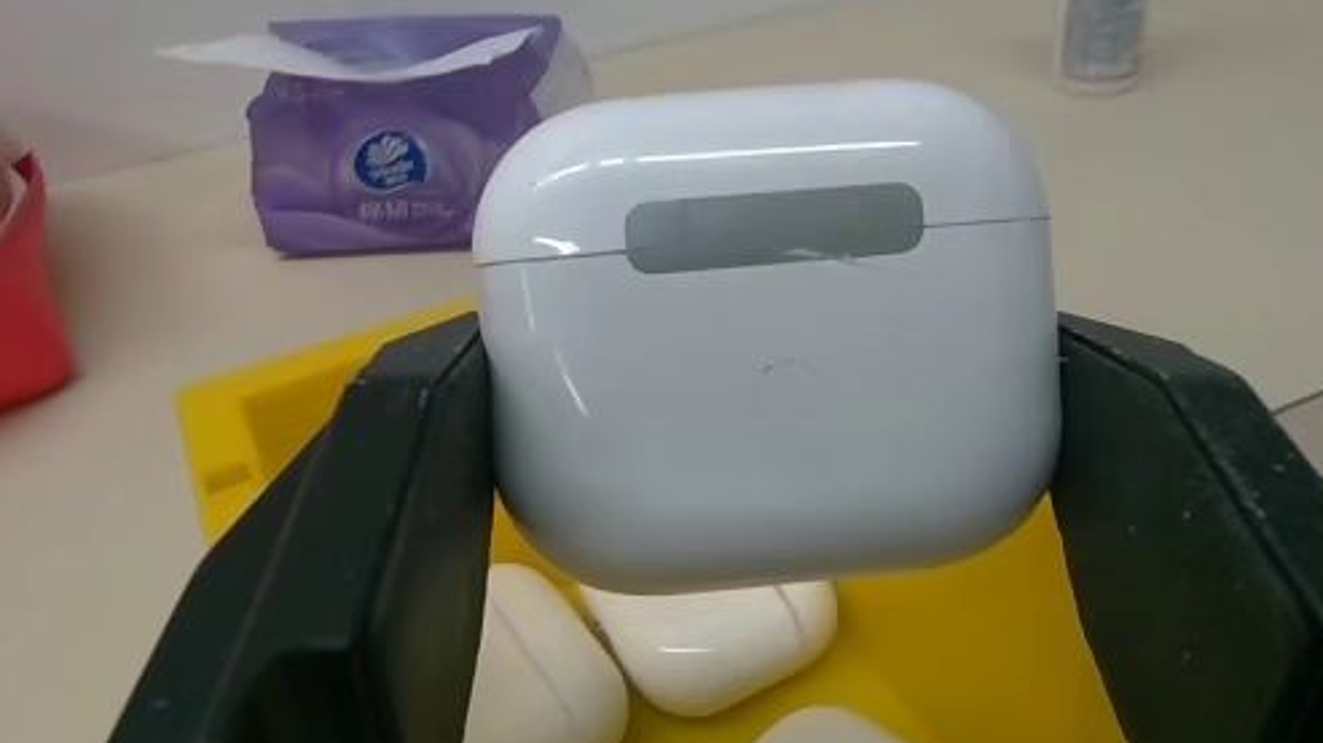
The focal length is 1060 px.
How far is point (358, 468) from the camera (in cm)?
7.1
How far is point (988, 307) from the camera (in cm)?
8.8
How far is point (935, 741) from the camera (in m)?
0.189
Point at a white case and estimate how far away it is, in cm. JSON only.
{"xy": [768, 323], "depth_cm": 8.7}
